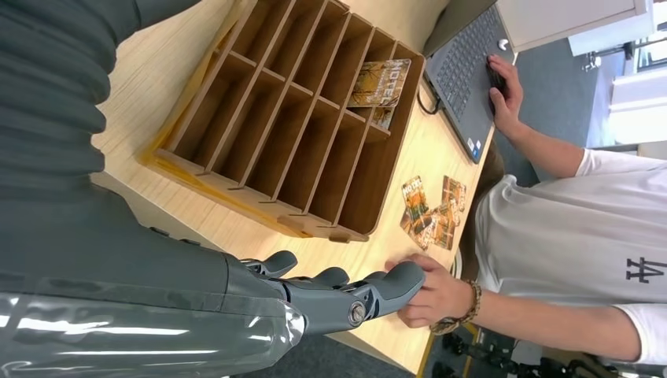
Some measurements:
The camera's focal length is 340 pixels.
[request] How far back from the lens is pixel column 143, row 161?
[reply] ~33.6 centimetres.
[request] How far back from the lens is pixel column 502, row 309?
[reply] ~58.3 centimetres.
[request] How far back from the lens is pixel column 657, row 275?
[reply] ~65.5 centimetres.
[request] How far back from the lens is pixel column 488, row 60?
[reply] ~76.7 centimetres.
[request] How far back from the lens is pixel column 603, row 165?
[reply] ~82.7 centimetres.
